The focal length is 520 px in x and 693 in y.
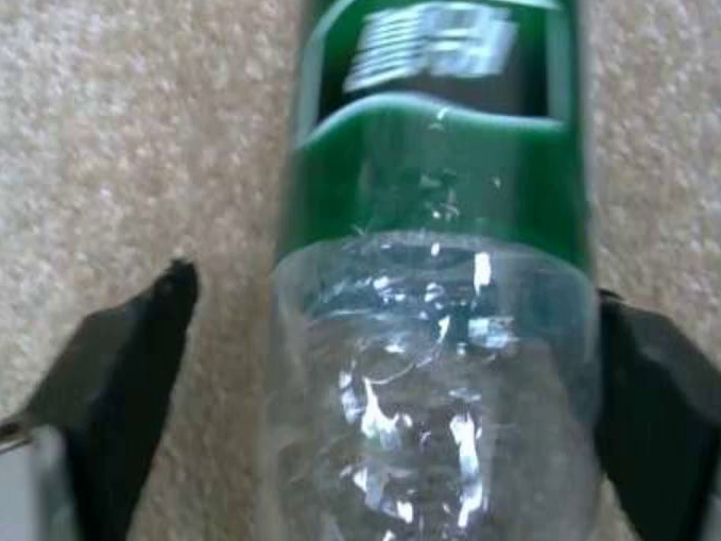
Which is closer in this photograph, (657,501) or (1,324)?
(657,501)

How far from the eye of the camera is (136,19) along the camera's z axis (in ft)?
0.510

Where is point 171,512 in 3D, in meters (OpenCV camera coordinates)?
(-0.043, 0.041, 0.114)

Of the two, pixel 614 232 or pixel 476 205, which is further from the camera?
pixel 614 232

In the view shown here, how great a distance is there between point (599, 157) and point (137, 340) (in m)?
0.124

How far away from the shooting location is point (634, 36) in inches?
6.30

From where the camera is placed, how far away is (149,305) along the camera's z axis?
0.315 ft

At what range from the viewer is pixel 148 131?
0.470 feet

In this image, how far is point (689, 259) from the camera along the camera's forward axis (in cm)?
13.7

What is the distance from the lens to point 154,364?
9.6 cm

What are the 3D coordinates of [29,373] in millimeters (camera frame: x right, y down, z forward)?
(-81, 19, 120)

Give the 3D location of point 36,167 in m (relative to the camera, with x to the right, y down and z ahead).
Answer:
(-0.090, -0.021, 0.138)

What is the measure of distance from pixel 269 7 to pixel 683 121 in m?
0.122

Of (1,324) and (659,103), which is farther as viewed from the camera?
(659,103)

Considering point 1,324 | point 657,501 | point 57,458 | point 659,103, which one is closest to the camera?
point 57,458

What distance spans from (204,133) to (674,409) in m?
0.120

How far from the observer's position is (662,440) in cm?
8.8

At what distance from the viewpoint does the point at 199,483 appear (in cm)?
11.6

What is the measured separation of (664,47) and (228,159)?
130 millimetres

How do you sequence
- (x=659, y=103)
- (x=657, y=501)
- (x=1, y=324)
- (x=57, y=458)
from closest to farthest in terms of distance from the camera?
(x=57, y=458)
(x=657, y=501)
(x=1, y=324)
(x=659, y=103)

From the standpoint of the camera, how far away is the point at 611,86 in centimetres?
15.4
